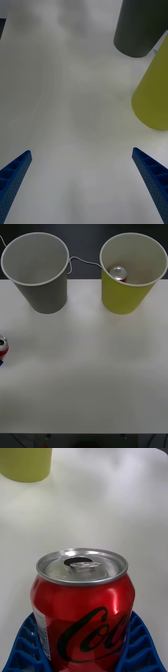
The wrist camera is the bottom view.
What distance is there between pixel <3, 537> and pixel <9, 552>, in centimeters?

Approximately 4.4 cm.

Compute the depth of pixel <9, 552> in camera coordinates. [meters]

0.312 m.

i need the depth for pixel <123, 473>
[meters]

About 0.583 m.

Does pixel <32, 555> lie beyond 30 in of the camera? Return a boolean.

false

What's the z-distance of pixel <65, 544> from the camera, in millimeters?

That's 353 mm.

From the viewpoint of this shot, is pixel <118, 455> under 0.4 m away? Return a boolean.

false

